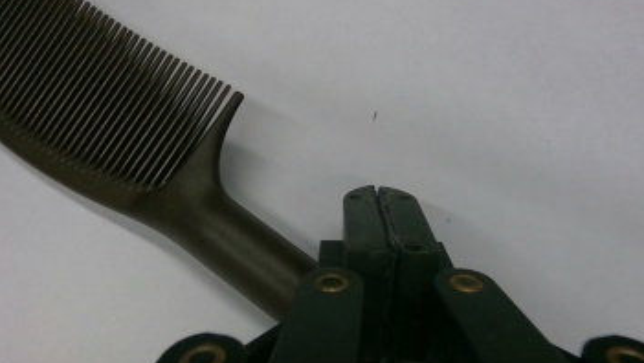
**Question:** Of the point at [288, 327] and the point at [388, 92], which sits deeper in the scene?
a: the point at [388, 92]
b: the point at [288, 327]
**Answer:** a

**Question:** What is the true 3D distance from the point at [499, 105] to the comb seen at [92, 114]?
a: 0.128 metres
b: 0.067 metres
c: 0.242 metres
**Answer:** a

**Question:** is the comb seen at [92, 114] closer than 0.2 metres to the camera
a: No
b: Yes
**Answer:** b

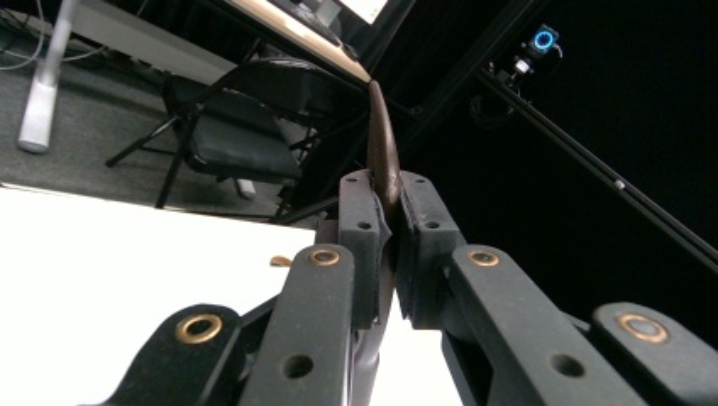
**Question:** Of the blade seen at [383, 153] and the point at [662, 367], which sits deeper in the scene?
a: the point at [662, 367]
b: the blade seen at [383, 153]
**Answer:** b

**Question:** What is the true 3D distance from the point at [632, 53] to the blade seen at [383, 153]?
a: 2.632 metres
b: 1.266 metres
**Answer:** b

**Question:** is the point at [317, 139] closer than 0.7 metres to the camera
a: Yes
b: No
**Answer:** b

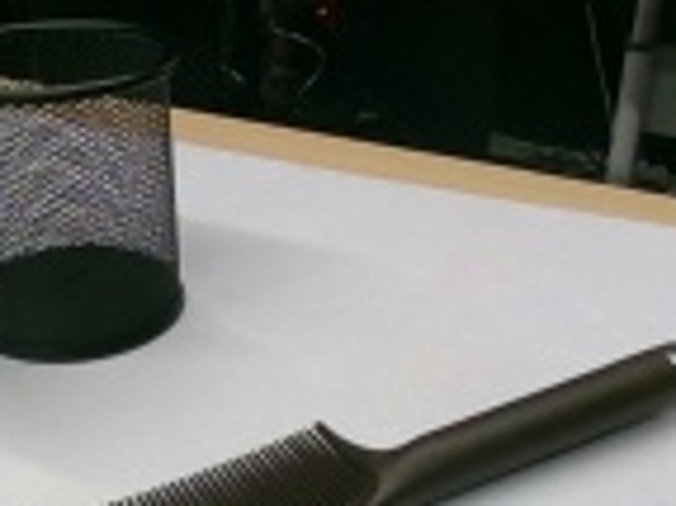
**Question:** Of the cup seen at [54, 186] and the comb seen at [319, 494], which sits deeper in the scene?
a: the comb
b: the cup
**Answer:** b

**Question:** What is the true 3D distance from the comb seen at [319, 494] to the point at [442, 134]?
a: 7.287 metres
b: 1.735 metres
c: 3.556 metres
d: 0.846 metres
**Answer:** b

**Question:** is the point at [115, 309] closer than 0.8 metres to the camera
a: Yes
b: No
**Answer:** a

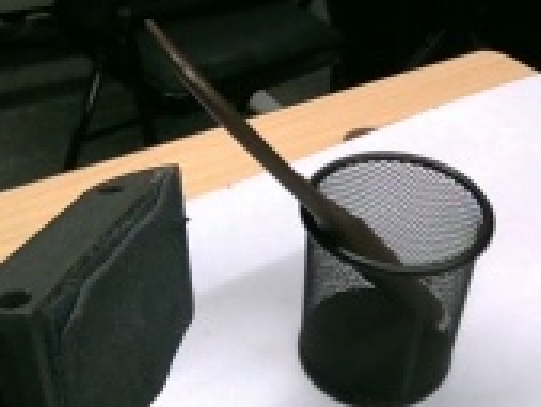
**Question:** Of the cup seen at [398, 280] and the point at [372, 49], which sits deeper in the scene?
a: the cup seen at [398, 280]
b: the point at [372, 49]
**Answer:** b

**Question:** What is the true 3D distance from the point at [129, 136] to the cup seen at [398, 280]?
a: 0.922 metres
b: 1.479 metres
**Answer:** b

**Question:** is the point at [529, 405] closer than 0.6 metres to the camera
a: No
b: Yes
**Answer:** b

